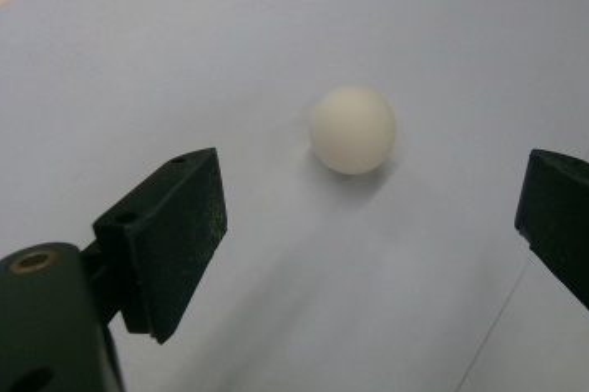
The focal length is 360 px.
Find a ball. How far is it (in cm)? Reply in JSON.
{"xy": [352, 130], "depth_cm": 14.9}
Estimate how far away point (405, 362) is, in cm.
14.1
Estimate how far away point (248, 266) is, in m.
0.150
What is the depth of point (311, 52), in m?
0.216
